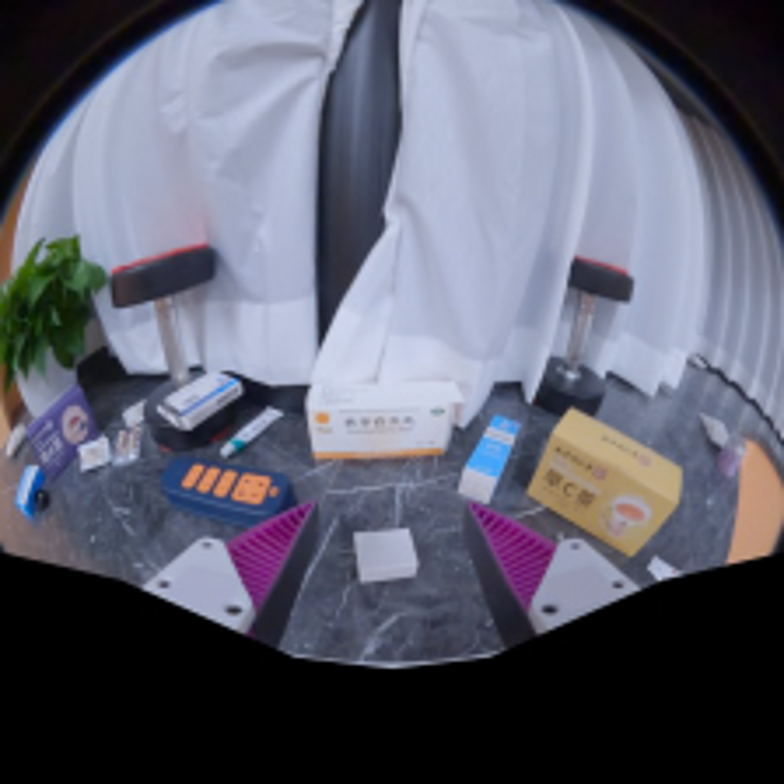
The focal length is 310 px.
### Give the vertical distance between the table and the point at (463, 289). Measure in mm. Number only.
205

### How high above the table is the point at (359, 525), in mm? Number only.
0

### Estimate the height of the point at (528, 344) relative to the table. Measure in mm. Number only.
102

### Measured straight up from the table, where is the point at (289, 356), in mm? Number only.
111

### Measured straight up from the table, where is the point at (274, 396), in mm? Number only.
26

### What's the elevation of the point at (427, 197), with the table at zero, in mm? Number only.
306

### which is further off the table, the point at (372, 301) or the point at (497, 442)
point at (372, 301)

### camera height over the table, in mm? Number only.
269

